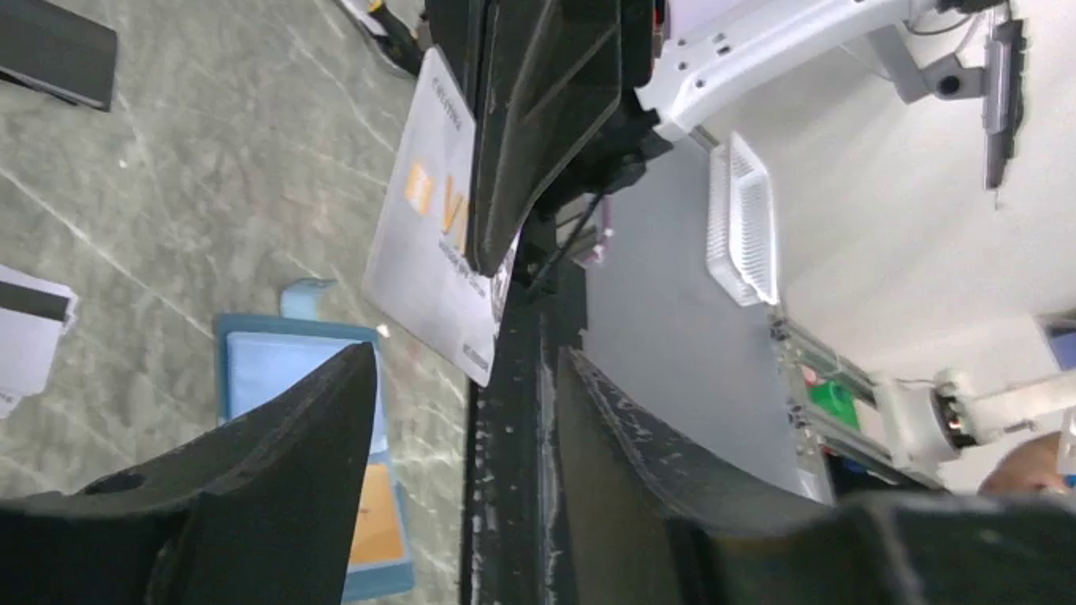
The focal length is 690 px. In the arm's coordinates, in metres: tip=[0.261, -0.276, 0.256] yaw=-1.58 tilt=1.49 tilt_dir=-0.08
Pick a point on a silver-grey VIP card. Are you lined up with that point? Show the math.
Silver-grey VIP card: pixel (422, 284)
Going straight down, the gripper lands at: (131, 544)
Gap right in the image ≈ -0.013 m, ignoring height (the point only appears right of the landing spot because of the viewpoint)
Gap up in the image ≈ 0.014 m
Image right, in the arm's axes = (cos(yaw), sin(yaw)) = (cos(-1.58), sin(-1.58)) = (-0.009, -1.000)
Image up, in the arm's axes = (-sin(yaw), cos(yaw)) = (1.000, -0.009)
Move = gap right · image right + gap up · image up = -0.013 · (-0.009, -1.000) + 0.014 · (1.000, -0.009) = (0.014, 0.013) m
Goal = tip + move = (0.261, -0.276) + (0.014, 0.013) = (0.275, -0.263) m
Length of the move = √(0.014² + 0.013²) = 0.019 m
Lined up (within 0.02 m)? 0.019 < 0.02, so yes
